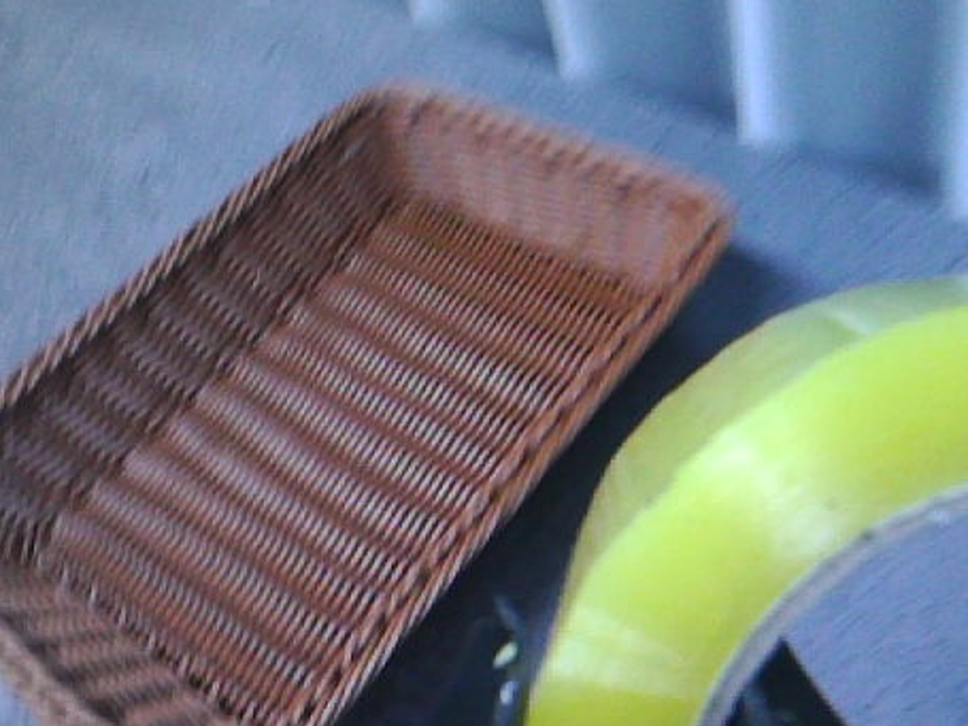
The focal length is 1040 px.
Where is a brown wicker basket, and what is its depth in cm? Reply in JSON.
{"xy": [324, 450], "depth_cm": 49.9}
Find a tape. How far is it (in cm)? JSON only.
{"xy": [854, 429], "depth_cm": 7.7}
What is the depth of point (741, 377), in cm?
9.0
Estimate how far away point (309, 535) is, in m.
0.469
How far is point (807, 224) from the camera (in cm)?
55.3
